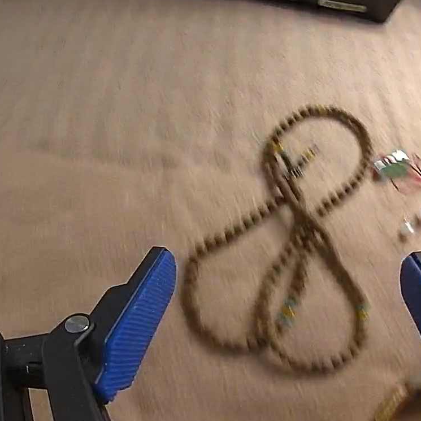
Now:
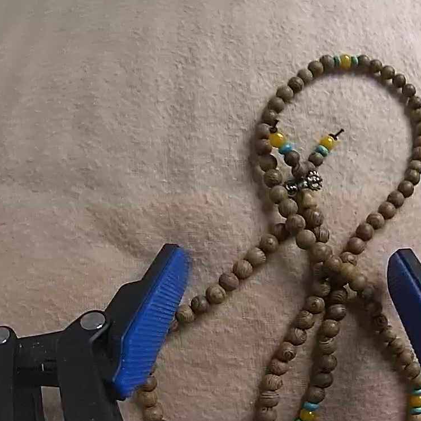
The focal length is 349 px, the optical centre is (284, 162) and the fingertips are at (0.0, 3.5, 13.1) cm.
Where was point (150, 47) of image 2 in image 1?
[204, 91]
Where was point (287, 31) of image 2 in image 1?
[287, 89]
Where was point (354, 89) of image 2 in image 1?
[326, 125]
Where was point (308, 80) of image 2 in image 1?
[298, 118]
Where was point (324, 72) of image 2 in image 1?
[308, 114]
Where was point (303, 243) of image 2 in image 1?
[292, 205]
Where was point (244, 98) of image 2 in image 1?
[260, 126]
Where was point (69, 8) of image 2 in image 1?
[147, 58]
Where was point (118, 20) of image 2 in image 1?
[183, 72]
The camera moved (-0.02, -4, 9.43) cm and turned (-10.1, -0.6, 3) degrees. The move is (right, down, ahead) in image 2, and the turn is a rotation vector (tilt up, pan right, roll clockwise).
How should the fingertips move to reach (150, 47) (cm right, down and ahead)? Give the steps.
In image 1: (204, 91)
Lens distortion: too large to triangulate
Depth ≈ 14.0 cm
Right of the camera ≈ -5.9 cm
Down from the camera ≈ -5.1 cm
From the fingertips = (right, down, depth) - fingertips = (-5.9, -5.1, 14.0) - (0.0, 3.5, 13.1) = (-5.9, -8.6, 0.9) cm
Would closing now pinch that exact spot? no
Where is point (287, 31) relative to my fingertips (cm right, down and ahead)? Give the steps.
In image 1: (287, 89)
Lens distortion: too large to triangulate
Depth ≈ 15.4 cm
Right of the camera ≈ 0.1 cm
Down from the camera ≈ -6.0 cm
From the fingertips = (right, down, depth) - fingertips = (0.1, -6.0, 15.4) - (0.0, 3.5, 13.1) = (0.1, -9.5, 2.3) cm
Would closing now pinch that exact spot? no
